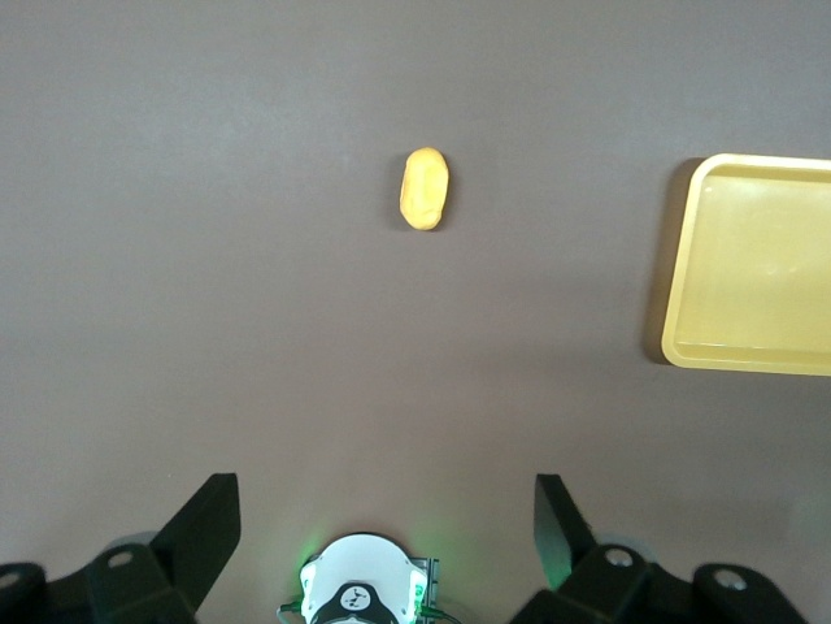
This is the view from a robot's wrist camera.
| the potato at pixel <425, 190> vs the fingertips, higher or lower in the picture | higher |
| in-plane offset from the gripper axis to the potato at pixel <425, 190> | right 1.6 cm, then up 16.8 cm |
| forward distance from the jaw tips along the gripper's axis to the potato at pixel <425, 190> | 41.3 cm |
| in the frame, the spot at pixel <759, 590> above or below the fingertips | below |
